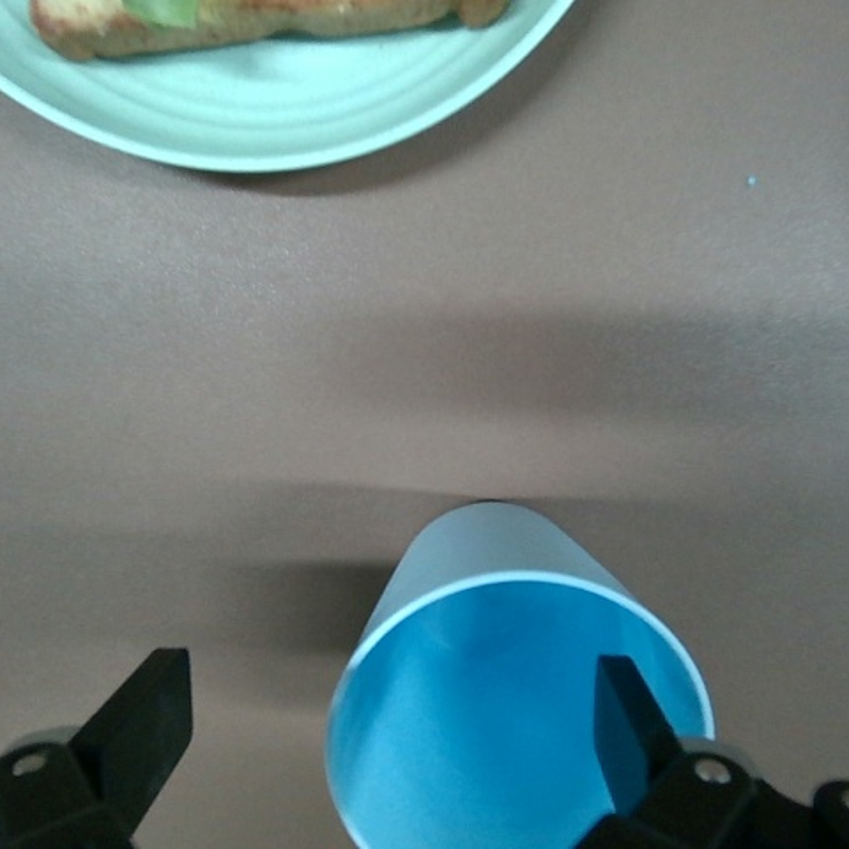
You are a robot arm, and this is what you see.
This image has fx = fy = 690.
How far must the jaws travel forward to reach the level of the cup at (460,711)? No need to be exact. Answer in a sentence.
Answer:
Moving straight along its axis, the tool tip reaches the level of the cup at (460,711) after 3 cm.
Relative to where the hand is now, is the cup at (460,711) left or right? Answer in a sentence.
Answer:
The side of the gripper that the cup at (460,711) is on is the right.
